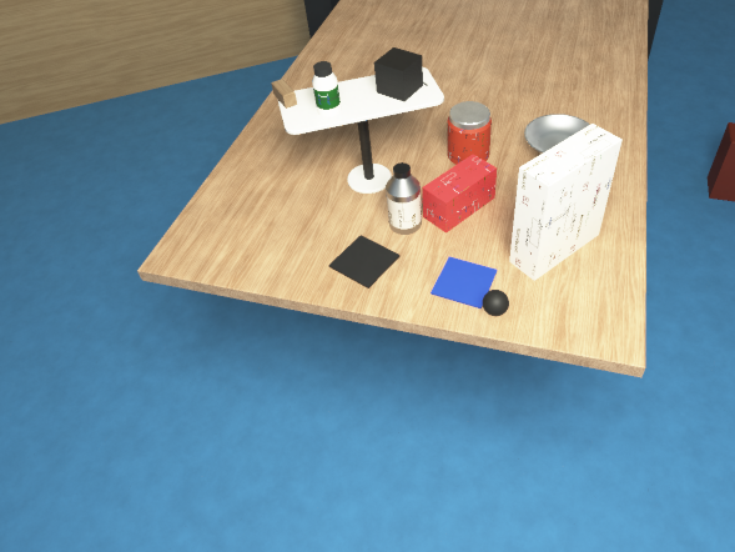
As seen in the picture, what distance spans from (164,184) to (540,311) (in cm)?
202.3

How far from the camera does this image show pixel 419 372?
189.9 centimetres

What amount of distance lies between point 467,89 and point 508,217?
44.7 centimetres

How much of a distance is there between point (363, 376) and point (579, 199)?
1092 millimetres

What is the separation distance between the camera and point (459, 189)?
1097mm

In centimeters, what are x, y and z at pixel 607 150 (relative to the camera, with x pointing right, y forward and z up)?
(36.8, 92.8, 19.3)

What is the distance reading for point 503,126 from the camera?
4.371 ft

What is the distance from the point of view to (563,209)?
0.952 m

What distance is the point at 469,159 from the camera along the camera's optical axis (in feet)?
3.773

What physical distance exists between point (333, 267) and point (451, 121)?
0.377 m

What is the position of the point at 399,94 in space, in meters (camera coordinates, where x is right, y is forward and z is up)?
(0.058, 1.080, 0.321)

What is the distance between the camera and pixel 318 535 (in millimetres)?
1618

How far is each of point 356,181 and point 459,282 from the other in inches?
13.04

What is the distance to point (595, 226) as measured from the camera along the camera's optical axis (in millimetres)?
1066

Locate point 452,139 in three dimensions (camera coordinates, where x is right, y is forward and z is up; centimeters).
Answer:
(16.9, 121.5, 27.2)

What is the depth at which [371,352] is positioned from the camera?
77.33 inches

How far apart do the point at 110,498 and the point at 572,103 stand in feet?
5.122

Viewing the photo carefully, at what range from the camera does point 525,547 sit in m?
1.544
